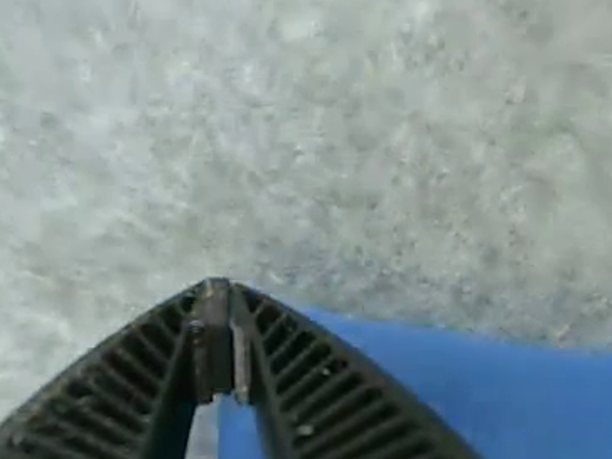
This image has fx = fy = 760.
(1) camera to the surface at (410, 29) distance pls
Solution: It's about 14.0 cm away.
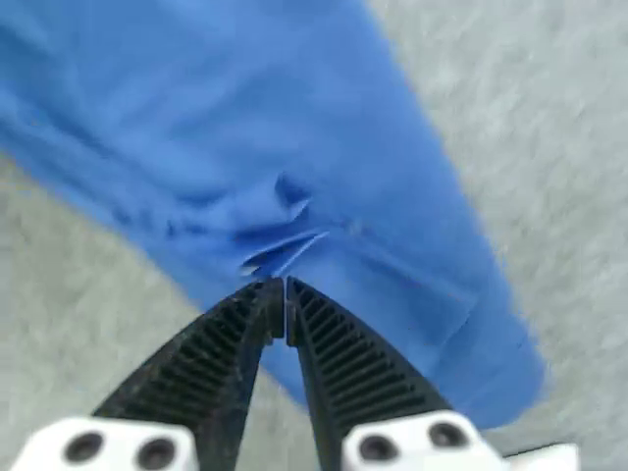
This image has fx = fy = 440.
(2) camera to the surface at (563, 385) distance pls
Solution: It's about 23.3 cm away.
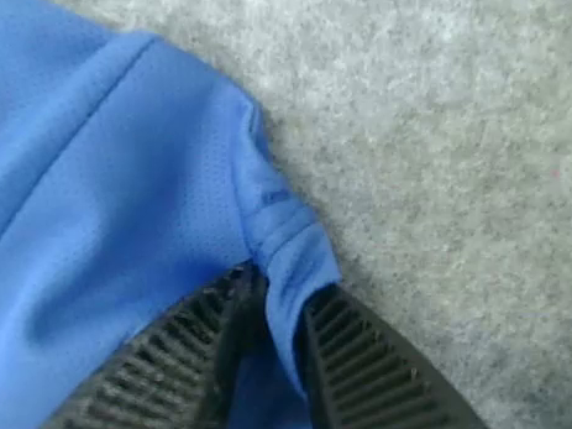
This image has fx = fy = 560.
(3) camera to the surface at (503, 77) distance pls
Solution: It's about 12.1 cm away.
